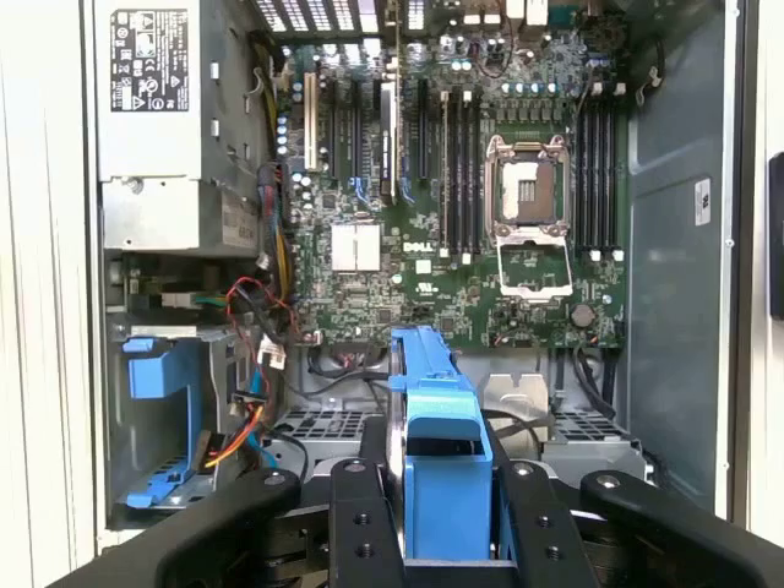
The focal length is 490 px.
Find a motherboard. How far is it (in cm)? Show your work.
Location: (456, 164)
Edge pixels: (287, 179), (625, 179)
Apparent span = 625 - 287 = 338 px
Physical span: about 31.1 cm
Distance from the camera = focal length * physical span / apparent span = 490 * 31.1 / 338 = 45.1 cm
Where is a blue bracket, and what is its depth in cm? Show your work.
Location: (447, 486)
Edge pixels: (407, 447), (488, 439)
Apparent span = sqrt((488 - 407)^2 + (447 - 439)^2) = 81 px
Physical span: about 1.9 cm
Distance from the camera = focal length * physical span / apparent span = 490 * 1.9 / 81 = 11.5 cm
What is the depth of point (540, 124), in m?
0.439
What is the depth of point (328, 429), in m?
0.410
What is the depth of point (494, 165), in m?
0.443
